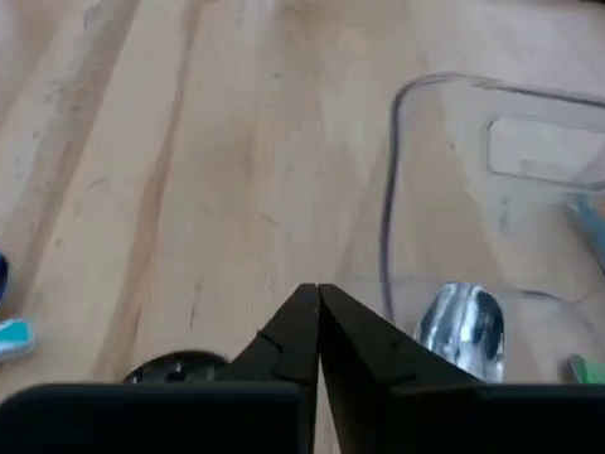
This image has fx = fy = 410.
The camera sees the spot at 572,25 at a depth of 47.0 cm.
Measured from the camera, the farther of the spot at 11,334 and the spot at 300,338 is the spot at 11,334.
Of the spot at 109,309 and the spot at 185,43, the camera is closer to the spot at 109,309.
